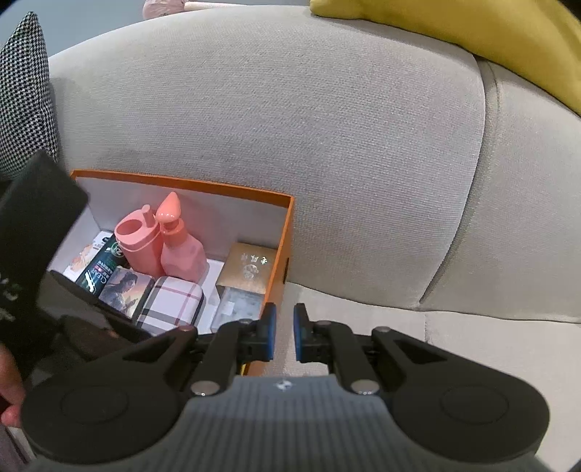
Operator: From the camera, how far is the surface at (347, 259) in inches? Reply in plain English.
Robot: 10.6 inches from the camera.
Operator: So is the surface at (386, 222) further from the camera than 20 inches, would you say?
Robot: no
Operator: Between the surface at (363, 70) and the surface at (241, 169), which is further from where the shot was taken? Reply in plain English.
Robot: The surface at (241, 169) is further away.
Operator: What is the distance between the camera and the surface at (513, 198) in inches? Reply in plain English.
Robot: The depth is 7.4 inches.
Operator: what depth is the surface at (348, 241) at
Measure in inches. Reply in plain English.
Robot: Maybe 10.0 inches.
Operator: Roughly how far is the surface at (241, 169) from the surface at (348, 241) in the actual scene in inches? Reply in plain English.
Robot: Best guess: 4.7 inches.
